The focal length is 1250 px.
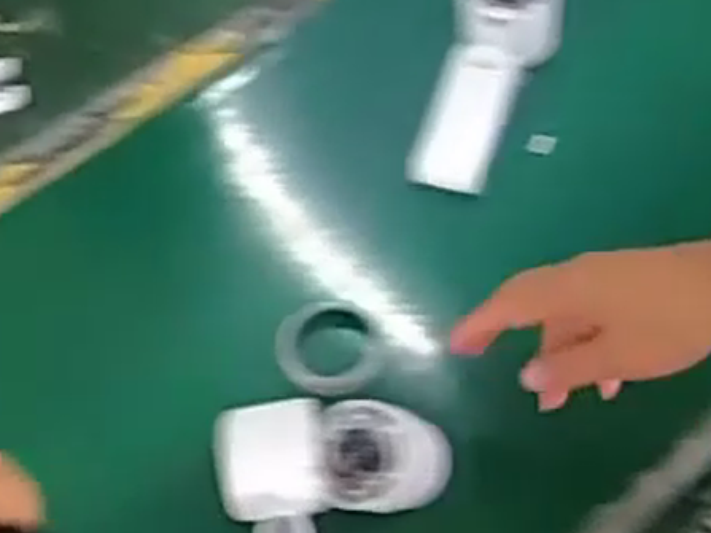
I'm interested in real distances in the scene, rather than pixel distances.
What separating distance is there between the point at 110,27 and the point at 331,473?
399 mm

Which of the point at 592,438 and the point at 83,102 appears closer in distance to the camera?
the point at 592,438

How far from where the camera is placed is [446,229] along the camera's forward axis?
75.4 centimetres

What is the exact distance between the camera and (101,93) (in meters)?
0.834

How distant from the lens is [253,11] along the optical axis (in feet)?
2.880

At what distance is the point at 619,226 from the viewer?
0.773 metres

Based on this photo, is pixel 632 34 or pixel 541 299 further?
pixel 632 34

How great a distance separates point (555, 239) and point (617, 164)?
7.4 centimetres

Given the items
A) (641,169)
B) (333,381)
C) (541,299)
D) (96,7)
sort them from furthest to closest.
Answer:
1. (96,7)
2. (641,169)
3. (333,381)
4. (541,299)

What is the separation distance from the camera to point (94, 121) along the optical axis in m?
0.821

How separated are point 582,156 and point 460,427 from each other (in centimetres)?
20.4

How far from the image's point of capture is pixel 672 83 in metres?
0.854

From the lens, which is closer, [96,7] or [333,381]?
[333,381]

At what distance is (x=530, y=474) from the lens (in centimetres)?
69.6

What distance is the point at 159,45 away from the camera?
864mm

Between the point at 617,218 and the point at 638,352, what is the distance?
0.226 metres

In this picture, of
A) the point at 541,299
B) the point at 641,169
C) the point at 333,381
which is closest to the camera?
the point at 541,299

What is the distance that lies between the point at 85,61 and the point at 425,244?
27.5 centimetres

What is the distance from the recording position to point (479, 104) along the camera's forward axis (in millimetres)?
787

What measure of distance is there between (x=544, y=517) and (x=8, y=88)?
44.4cm

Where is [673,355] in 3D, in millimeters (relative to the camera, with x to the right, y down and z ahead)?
(143, 40, 558)

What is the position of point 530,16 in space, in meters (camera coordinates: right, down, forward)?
(0.112, -0.159, 0.801)

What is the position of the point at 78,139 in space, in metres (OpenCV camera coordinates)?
(-0.180, -0.082, 0.815)
